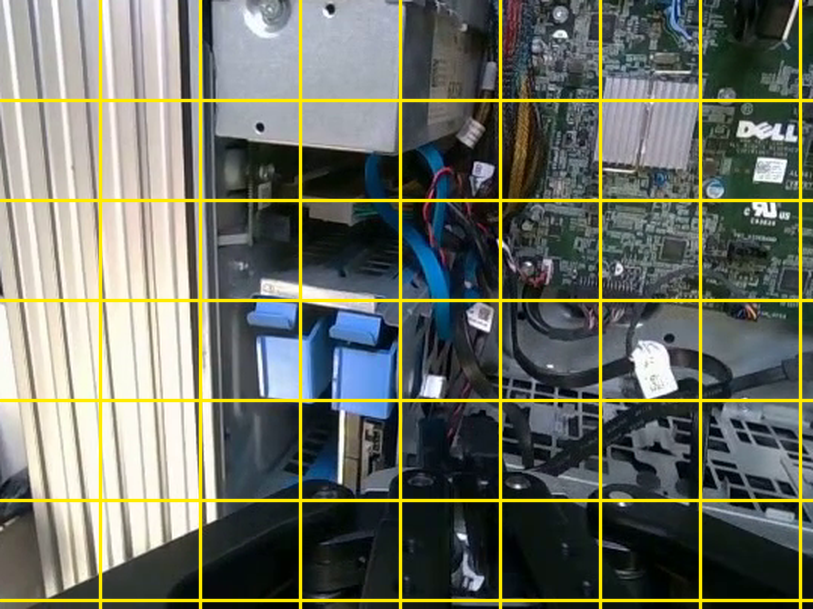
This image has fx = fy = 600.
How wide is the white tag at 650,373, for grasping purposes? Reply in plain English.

It measures about 1.4 centimetres.

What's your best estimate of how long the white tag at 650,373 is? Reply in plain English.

That's around 2.0 centimetres.

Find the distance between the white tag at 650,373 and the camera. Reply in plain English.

Roughly 22.1 centimetres.

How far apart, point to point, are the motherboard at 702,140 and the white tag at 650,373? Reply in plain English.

~13.0 centimetres

